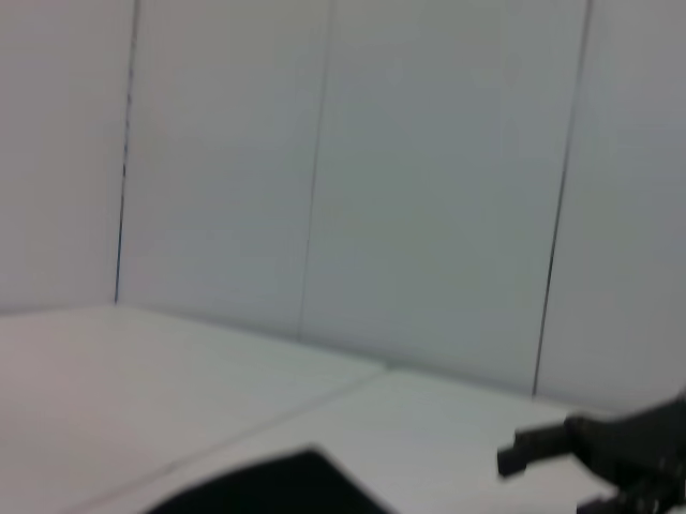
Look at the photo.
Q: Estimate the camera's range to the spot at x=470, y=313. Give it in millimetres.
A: ~898 mm
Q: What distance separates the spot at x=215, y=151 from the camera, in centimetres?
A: ~106.2 cm
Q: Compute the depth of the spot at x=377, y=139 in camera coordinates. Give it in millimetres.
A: ~936 mm
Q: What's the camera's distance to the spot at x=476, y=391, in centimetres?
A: ~90.2 cm
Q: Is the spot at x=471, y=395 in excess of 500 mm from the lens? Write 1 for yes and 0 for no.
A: 1
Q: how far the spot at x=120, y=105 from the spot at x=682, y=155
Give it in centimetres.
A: ~83.8 cm
